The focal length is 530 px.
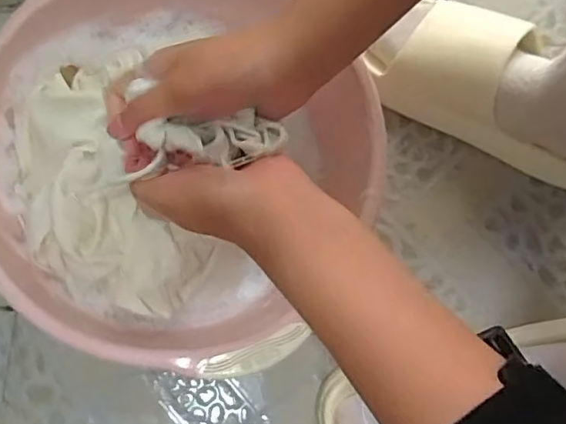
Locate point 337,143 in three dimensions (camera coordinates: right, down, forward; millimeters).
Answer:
(41, -55, 429)

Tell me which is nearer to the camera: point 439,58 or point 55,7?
point 55,7

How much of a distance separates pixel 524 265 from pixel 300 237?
13.16 inches

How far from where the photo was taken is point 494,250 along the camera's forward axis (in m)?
0.514

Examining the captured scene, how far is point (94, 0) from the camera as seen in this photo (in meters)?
0.406

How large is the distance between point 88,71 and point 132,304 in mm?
201

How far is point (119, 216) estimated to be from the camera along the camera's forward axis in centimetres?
37.8

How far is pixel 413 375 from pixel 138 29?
360 millimetres

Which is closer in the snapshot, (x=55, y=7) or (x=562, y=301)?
(x=55, y=7)

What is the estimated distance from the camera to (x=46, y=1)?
381 mm

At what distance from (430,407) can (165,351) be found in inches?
7.23

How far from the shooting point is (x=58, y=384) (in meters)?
0.443

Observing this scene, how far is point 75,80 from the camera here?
0.420 metres

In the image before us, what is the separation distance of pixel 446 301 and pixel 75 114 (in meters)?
0.360

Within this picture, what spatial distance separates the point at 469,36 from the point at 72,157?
343 millimetres

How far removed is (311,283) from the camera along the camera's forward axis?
0.248 meters

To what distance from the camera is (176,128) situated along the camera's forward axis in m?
0.292

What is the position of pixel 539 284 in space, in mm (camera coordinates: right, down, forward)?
(230, 66, 515)

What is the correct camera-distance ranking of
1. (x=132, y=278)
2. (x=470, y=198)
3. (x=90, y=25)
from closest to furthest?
(x=132, y=278), (x=90, y=25), (x=470, y=198)

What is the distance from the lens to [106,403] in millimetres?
447

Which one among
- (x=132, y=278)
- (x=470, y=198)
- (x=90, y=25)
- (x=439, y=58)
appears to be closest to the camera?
(x=132, y=278)

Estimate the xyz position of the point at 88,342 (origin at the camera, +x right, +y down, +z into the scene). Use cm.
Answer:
(-12.9, 8.7, 33.4)

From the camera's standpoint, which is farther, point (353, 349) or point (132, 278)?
point (132, 278)
